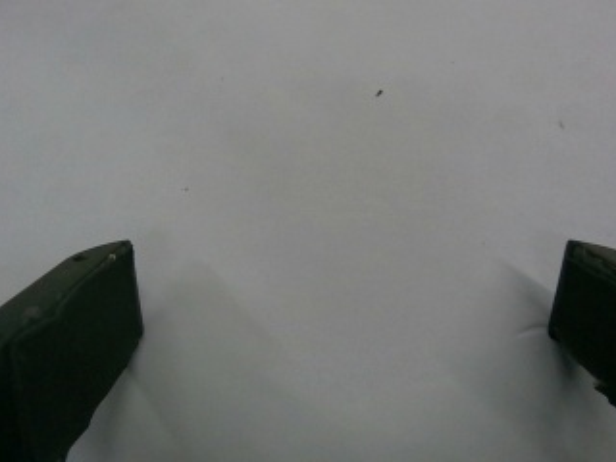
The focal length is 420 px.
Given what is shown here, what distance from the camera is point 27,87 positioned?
12.8cm

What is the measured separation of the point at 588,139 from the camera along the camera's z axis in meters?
0.118

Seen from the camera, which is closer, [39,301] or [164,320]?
[39,301]

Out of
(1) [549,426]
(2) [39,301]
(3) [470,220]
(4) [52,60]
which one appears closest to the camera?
(2) [39,301]

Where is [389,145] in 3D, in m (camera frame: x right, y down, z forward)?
(0.023, -0.024, 0.118)

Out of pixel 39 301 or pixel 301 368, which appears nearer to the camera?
pixel 39 301

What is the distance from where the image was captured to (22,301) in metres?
0.063

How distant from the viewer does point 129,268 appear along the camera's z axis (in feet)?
0.264

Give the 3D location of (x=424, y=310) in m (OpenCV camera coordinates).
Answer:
(0.027, 0.019, 0.097)

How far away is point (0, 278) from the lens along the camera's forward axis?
0.331ft

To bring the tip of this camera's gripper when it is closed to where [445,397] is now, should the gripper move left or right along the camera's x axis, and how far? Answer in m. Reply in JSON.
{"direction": "right", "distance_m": 0.021}

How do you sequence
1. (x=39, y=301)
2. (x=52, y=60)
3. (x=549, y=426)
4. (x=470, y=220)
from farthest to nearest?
(x=52, y=60)
(x=470, y=220)
(x=549, y=426)
(x=39, y=301)

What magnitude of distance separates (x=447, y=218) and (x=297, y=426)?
6.2 centimetres

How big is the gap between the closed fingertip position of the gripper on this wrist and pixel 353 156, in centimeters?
2.7

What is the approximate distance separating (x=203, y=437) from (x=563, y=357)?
0.080 metres

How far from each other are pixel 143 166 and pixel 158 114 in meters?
0.018

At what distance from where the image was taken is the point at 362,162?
115mm

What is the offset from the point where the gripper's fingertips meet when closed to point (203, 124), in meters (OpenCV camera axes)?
(-0.039, -0.037, 0.008)

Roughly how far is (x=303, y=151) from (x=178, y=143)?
3.5 cm

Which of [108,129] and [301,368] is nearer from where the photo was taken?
[301,368]

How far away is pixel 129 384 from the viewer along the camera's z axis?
90mm

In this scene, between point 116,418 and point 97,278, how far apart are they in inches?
1.41

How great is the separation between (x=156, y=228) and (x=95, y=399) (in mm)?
47

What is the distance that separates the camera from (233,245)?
10.4 cm

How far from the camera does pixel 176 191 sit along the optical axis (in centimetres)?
11.1

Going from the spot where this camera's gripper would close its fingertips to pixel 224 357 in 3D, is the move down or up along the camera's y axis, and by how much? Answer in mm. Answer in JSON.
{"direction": "down", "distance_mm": 22}

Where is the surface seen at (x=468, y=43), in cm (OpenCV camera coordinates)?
(5.2, -6.1, 13.5)
